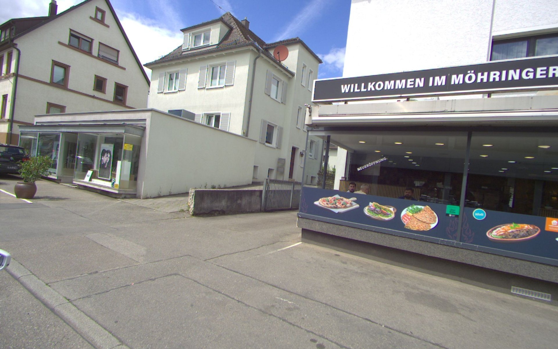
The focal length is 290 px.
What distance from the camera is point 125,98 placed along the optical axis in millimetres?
24363

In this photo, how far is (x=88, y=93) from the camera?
22.0 m

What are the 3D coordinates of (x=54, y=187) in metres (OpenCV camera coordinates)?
(-9.11, 0.18, 11.59)

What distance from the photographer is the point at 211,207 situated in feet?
29.9

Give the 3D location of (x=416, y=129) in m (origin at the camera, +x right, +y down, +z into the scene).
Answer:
(2.58, -0.96, 5.41)

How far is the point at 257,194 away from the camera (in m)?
11.1

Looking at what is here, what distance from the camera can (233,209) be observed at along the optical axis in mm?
9978

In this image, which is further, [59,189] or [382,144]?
[59,189]

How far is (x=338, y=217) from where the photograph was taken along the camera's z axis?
6.20 meters

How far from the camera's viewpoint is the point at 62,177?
1254cm

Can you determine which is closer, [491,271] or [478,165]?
[491,271]

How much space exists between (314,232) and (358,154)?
14.3ft

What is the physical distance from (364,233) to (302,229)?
1461 mm

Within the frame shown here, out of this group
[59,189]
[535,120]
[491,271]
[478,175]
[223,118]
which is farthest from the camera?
[223,118]

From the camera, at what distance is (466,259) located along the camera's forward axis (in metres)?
4.91

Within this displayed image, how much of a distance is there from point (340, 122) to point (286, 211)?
22.7 ft

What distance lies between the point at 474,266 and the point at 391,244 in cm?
136

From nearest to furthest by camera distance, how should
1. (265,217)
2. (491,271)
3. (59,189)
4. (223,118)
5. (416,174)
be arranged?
(491,271) → (265,217) → (59,189) → (416,174) → (223,118)

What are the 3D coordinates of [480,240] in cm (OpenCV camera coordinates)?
(339, 95, 486)

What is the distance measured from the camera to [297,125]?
19724mm

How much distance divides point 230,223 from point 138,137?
193 inches

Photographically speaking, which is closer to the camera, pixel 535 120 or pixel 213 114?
pixel 535 120

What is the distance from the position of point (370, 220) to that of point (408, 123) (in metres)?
1.97
